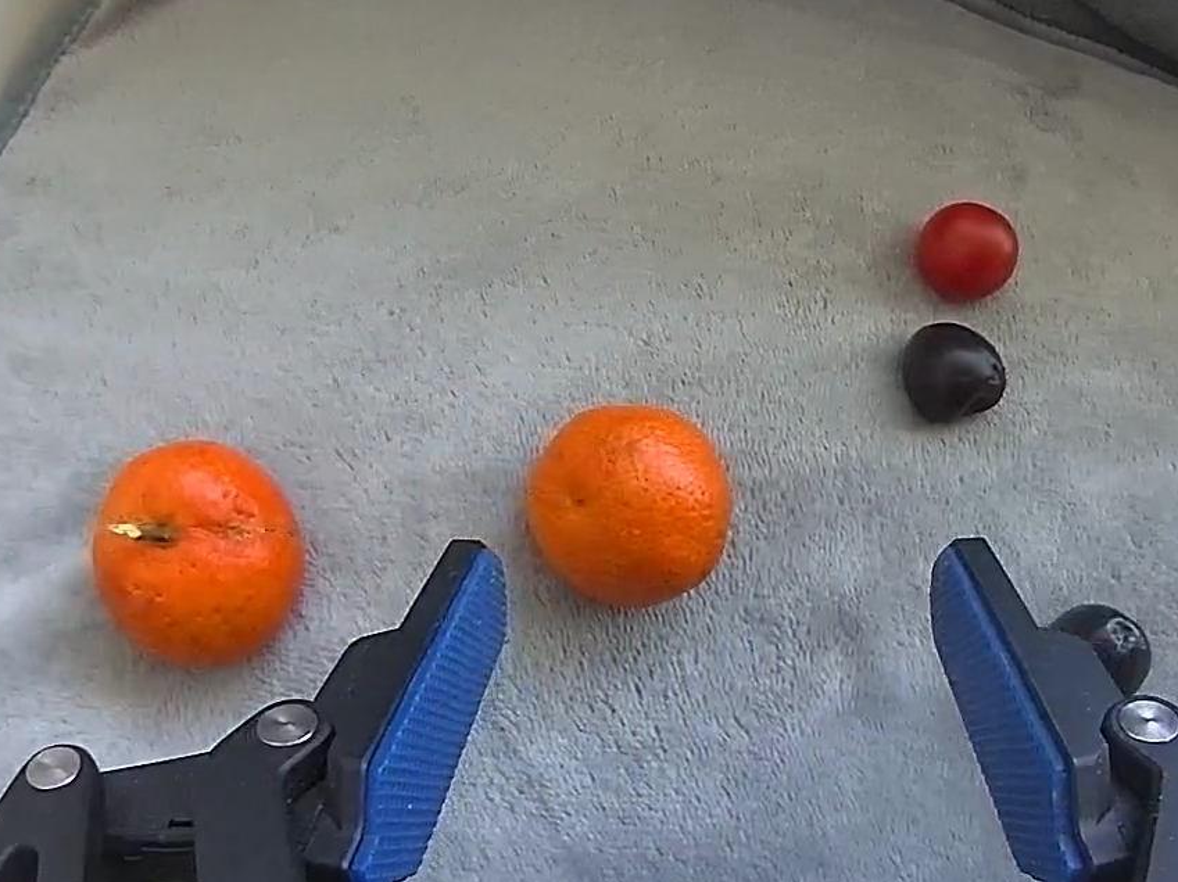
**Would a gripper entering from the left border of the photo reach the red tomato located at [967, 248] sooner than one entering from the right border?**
no

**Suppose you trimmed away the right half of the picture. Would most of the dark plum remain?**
no

